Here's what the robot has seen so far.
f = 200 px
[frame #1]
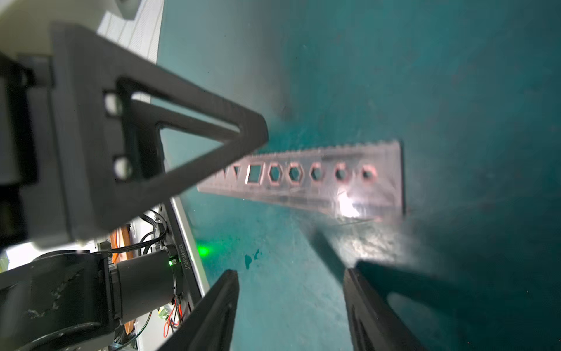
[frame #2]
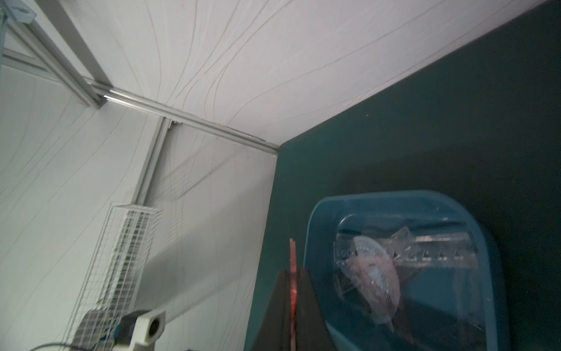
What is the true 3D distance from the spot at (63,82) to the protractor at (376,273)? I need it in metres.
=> Roughly 0.736 meters
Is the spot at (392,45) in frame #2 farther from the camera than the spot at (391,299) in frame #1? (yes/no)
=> Yes
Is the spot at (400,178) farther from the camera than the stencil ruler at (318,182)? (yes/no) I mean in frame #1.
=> No
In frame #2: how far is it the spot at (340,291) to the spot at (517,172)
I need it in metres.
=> Roughly 0.271 meters
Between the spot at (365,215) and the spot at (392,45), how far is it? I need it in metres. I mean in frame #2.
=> Roughly 0.251 meters
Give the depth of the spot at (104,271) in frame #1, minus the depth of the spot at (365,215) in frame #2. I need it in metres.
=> -0.115 meters
